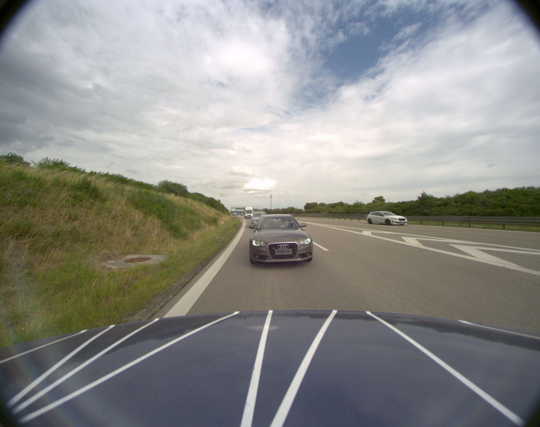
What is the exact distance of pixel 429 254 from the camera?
6852 millimetres

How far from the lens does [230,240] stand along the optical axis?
1192 cm

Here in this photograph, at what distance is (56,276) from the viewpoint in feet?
16.5

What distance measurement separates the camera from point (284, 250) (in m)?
4.88

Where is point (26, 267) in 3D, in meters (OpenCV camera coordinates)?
(-6.39, 1.35, 4.96)

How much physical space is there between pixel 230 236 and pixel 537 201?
39.6 meters

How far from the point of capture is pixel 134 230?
1055cm

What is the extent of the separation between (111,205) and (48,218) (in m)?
4.47

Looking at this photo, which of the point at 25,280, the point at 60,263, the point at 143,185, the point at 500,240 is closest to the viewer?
the point at 25,280

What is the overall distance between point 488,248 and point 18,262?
50.3ft

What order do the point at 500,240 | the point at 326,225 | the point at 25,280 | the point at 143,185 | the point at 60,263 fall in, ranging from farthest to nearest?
the point at 143,185
the point at 326,225
the point at 500,240
the point at 60,263
the point at 25,280

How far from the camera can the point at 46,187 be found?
879 centimetres

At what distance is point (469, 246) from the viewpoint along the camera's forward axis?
26.2 ft

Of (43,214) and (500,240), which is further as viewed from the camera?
(500,240)

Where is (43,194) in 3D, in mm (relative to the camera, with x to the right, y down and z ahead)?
(-9567, -892, 7980)

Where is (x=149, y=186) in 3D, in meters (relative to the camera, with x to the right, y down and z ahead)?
(-21.99, -5.20, 34.28)

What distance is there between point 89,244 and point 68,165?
2490 cm

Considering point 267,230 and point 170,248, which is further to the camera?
point 170,248

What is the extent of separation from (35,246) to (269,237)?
7.07m

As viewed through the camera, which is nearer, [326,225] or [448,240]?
[448,240]

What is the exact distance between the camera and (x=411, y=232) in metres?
13.0

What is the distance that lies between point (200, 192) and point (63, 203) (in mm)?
71282

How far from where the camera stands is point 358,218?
77.9ft
